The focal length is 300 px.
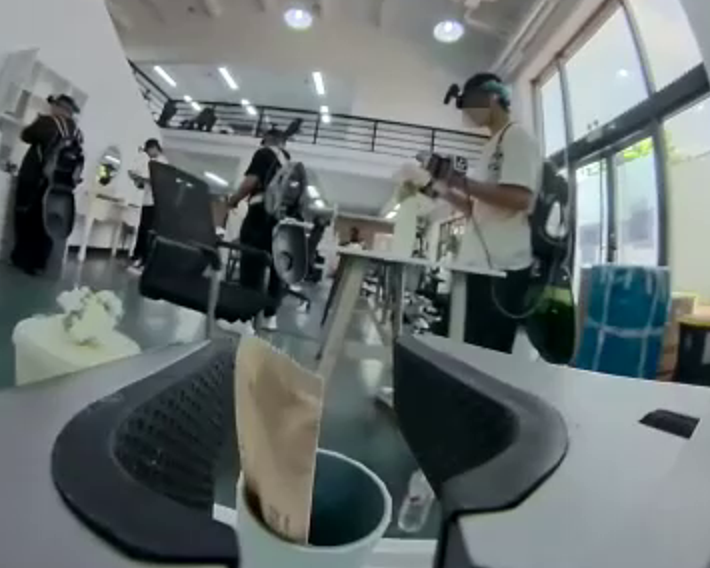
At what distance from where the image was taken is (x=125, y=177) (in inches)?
123.89

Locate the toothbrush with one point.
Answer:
[275, 433]

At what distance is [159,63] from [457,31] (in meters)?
5.879

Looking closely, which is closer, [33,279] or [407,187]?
[407,187]

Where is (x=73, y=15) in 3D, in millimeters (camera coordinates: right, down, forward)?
(-2810, -2485, 1403)

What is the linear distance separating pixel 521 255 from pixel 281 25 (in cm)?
620.8

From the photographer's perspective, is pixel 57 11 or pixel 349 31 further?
pixel 349 31

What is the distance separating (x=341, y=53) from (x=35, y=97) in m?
5.052

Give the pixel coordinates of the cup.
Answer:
(299, 565)

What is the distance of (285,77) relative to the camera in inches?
188.64

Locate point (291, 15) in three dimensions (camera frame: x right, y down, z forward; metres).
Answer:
(-0.949, -4.342, 3.570)

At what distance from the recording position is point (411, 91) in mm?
4896

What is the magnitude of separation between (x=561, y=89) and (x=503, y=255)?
4662mm

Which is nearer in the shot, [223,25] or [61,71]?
[61,71]

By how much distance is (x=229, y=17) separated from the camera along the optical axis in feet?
13.638

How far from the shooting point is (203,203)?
1.408m

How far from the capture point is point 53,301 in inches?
54.58

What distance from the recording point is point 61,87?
165.8 centimetres

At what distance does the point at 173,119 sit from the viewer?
16.291ft
